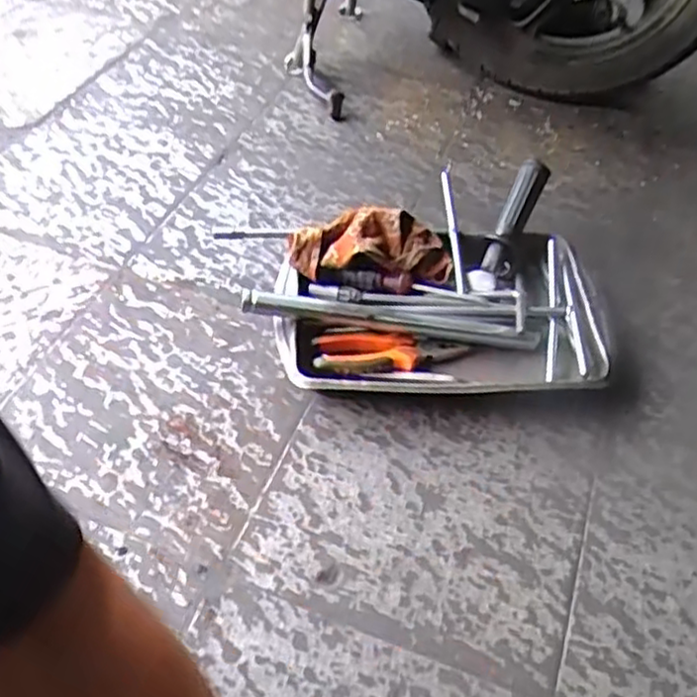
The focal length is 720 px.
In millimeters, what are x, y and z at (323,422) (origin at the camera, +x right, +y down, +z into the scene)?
(-26, 76, 746)

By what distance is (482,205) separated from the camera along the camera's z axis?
0.979m

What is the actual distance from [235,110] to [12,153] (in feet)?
1.091

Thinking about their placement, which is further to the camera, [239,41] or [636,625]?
[239,41]

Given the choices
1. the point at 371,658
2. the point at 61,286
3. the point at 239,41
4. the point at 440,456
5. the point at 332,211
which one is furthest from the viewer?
the point at 239,41

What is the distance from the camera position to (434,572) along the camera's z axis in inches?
25.31

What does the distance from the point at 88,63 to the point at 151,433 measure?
2.500 ft

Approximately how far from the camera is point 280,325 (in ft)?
2.535

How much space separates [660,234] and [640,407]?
0.298m

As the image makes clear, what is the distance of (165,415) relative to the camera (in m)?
0.742

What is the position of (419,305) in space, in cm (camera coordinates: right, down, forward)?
(8.0, -4.8, 80.8)

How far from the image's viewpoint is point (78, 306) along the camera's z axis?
838 mm

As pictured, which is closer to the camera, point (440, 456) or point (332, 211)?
point (440, 456)

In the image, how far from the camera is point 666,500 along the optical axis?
2.267 feet

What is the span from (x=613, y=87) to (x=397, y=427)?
678 millimetres

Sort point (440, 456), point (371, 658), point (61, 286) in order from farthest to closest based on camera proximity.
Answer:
1. point (61, 286)
2. point (440, 456)
3. point (371, 658)

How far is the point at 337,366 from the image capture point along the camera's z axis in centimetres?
75.9

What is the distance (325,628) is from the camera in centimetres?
60.6

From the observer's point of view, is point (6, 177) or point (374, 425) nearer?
point (374, 425)

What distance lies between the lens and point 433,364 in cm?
78.5

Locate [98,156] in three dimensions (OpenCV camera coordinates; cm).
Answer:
(-35.6, -27.3, 102.5)

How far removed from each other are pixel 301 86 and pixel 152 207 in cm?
35.1

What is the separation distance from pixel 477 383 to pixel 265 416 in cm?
22.3
